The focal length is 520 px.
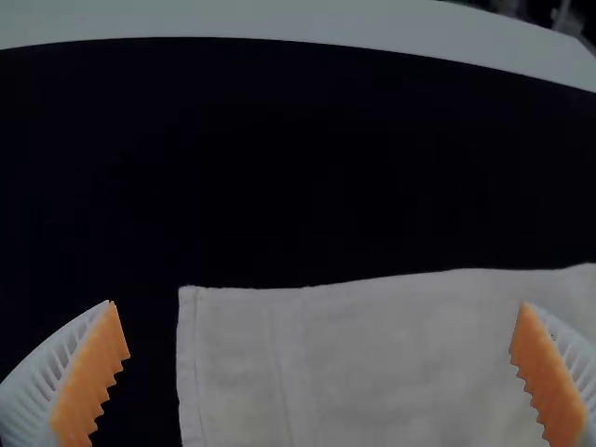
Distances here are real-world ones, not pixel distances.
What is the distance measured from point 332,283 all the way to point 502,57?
56.9cm

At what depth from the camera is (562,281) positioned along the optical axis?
43.9 cm

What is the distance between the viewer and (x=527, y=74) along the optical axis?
73.0cm

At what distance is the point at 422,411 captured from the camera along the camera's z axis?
328 millimetres

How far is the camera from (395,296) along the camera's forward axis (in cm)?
38.6

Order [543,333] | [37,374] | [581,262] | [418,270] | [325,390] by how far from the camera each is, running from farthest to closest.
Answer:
[581,262] > [418,270] > [325,390] > [543,333] > [37,374]

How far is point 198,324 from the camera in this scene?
334 mm

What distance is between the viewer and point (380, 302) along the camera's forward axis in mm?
380

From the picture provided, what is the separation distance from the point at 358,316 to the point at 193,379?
12.9cm

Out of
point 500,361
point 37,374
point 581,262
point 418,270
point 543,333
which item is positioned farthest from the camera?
point 581,262

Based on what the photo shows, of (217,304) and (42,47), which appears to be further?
(42,47)

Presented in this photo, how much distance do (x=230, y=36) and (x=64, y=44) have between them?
220mm

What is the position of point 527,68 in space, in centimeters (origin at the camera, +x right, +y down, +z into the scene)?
(33.6, -27.3, 75.1)

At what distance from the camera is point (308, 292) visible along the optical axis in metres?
0.372

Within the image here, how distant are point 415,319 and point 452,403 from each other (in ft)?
0.237

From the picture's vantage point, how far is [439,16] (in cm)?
80.4

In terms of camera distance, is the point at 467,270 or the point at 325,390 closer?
the point at 325,390

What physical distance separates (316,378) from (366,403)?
0.124ft

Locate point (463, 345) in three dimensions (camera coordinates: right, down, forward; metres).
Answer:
(0.105, 0.086, 0.370)

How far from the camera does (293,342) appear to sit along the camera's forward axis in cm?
34.3

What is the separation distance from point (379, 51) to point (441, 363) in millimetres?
437

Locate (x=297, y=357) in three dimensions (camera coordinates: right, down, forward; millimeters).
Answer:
(-18, 83, 336)

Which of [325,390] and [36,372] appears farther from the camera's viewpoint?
[325,390]
